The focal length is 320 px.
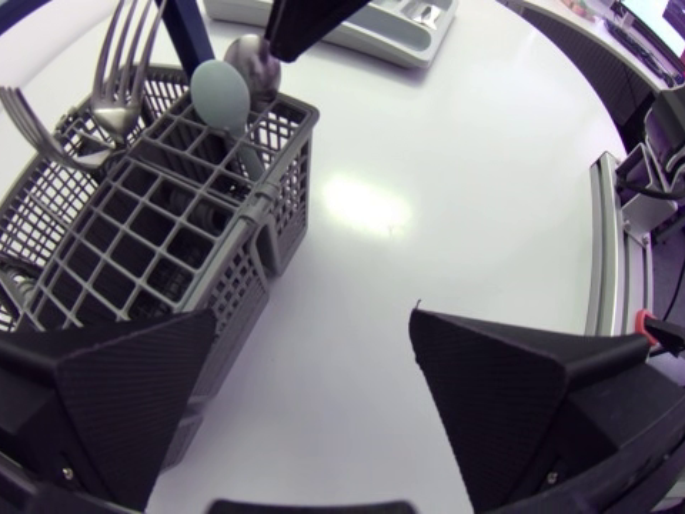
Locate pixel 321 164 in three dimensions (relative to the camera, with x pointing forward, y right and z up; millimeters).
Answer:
(275, -18, 81)

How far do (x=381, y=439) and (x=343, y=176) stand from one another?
211 mm

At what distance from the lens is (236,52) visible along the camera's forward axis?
115 millimetres

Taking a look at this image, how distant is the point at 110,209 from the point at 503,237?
29.1 cm

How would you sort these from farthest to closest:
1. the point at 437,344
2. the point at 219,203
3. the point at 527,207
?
the point at 527,207
the point at 219,203
the point at 437,344

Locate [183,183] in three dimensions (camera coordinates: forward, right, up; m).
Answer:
(0.125, -0.068, 0.031)

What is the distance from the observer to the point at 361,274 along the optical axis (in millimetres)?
241

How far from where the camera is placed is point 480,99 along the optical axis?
34.0 cm

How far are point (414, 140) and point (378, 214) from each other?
0.096 metres

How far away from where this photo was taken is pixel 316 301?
230mm

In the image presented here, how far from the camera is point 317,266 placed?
0.241 meters

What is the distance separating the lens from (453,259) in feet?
0.834

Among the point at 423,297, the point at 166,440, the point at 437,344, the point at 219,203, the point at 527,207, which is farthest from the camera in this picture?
the point at 527,207

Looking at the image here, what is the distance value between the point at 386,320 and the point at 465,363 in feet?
0.508

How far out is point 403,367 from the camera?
0.219m

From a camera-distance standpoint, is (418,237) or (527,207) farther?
(527,207)

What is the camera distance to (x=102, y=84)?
0.300 feet

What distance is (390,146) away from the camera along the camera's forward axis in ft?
0.958

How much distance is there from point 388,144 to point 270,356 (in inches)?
8.42

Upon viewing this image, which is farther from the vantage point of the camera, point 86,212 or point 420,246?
point 420,246

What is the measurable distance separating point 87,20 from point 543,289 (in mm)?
844

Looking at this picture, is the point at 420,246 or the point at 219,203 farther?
the point at 420,246

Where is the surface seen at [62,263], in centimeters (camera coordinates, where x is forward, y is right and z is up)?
(9.8, -11.7, -0.5)
